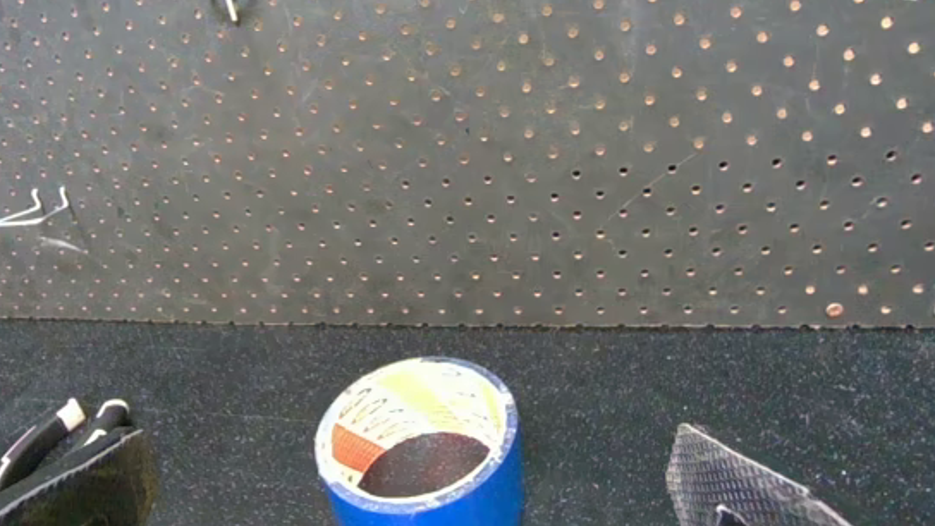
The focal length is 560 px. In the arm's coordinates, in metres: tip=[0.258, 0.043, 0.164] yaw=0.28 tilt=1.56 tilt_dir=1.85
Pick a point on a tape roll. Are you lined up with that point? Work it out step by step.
Tape roll: pixel (418, 458)
Where the gripper would land, going straight down: below the image
Error right in the image ≈ -0.023 m
Error up in the image ≈ 0.137 m
Image right, in the arm's axes = (cos(yaw), sin(yaw)) = (cos(0.28), sin(0.28)) = (0.961, 0.276)
Image up, in the arm's axes = (-sin(yaw), cos(yaw)) = (-0.276, 0.961)
Move = error right × image right + error up × image up = -0.023 × (0.961, 0.276) + 0.137 × (-0.276, 0.961) = (-0.060, 0.125) m
New position = tip + move = (0.258, 0.043) + (-0.060, 0.125) = (0.198, 0.168) m
Length of the move = √((-0.060)² + 0.125²) = 0.139 m
Lined up (within 0.02 m)? 0.139 ≥ 0.02, so no
